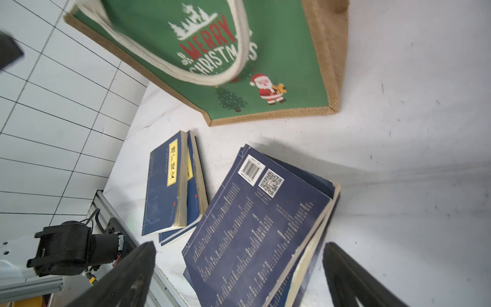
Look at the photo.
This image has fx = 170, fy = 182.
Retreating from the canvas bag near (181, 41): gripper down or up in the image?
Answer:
Down.
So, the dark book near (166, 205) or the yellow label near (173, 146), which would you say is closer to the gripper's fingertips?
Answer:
The dark book.
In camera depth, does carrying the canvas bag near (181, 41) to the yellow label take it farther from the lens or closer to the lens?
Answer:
Farther.
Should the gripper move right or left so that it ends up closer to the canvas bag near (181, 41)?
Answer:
Left.
